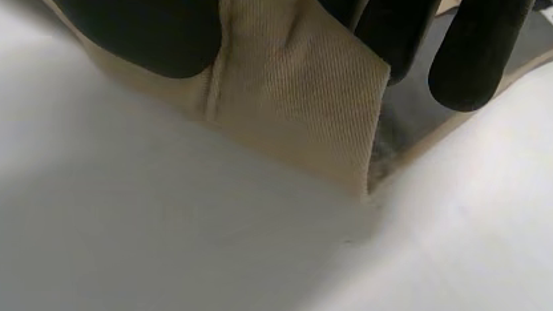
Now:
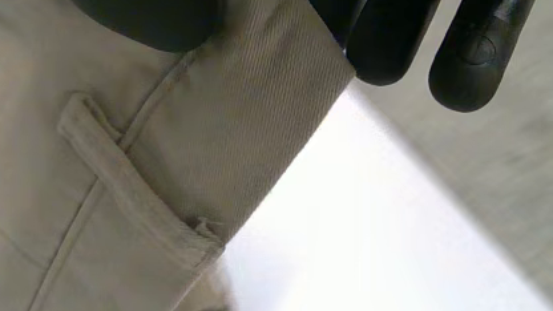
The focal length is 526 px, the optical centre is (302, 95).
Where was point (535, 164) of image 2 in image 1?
out of view
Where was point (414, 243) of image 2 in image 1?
out of view
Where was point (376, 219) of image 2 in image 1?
out of view
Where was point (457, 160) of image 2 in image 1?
out of view
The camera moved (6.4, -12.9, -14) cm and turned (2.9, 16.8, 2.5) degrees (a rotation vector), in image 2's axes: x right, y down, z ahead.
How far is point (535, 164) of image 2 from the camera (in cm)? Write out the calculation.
In image 1: out of view, so can't triangulate
Estimated depth ~ 70.2 cm
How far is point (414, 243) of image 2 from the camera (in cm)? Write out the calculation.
In image 1: out of view, so can't triangulate
Estimated depth ~ 62.6 cm
